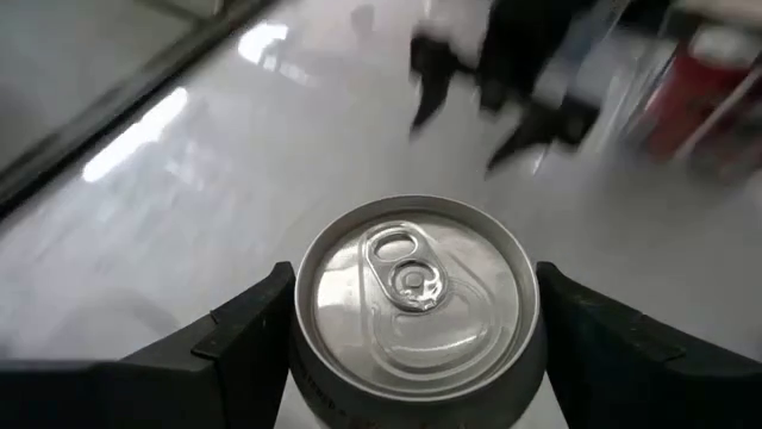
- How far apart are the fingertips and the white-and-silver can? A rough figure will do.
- 25 millimeters.
